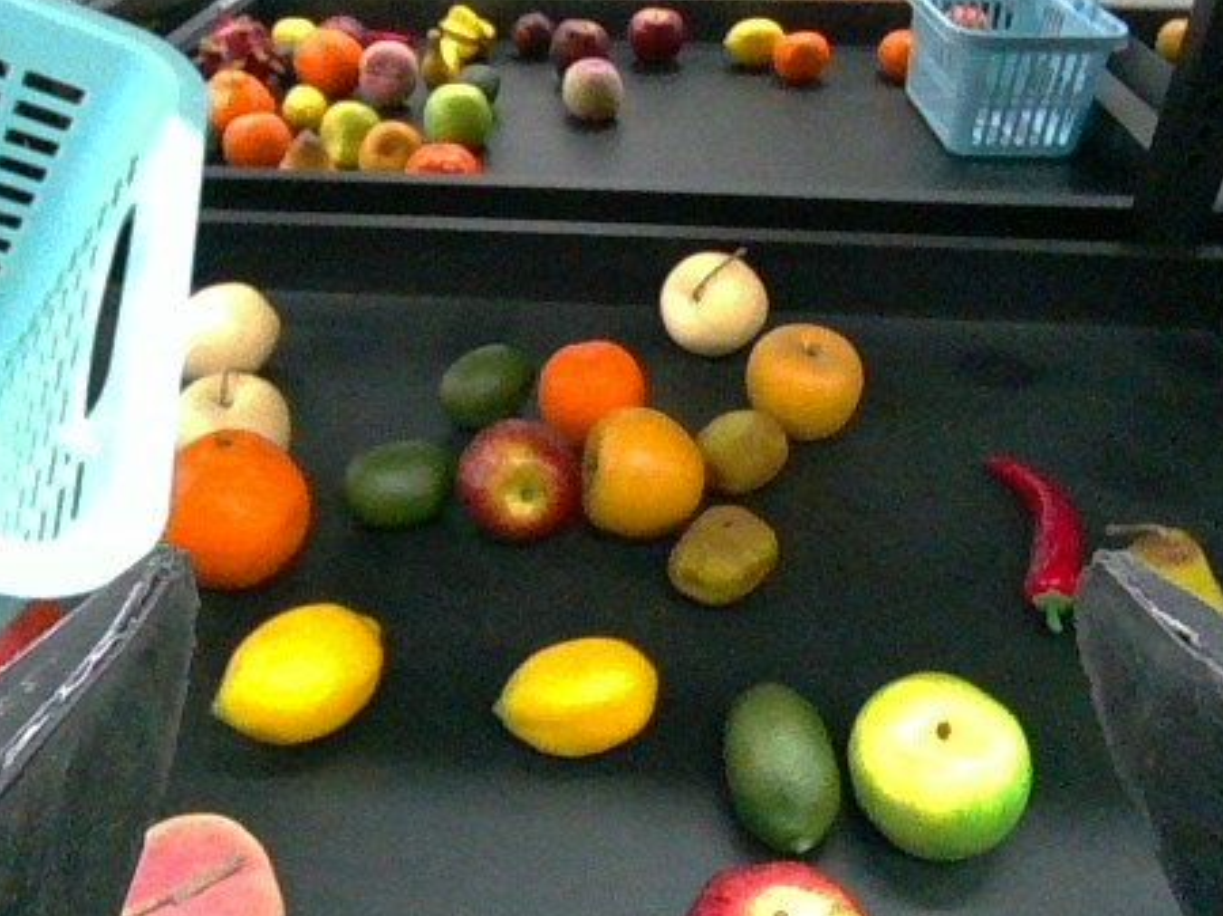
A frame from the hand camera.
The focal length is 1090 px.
The estimated length of the lemon is 8.5 centimeters.
The lemon is approximately 6.1 centimeters in width.
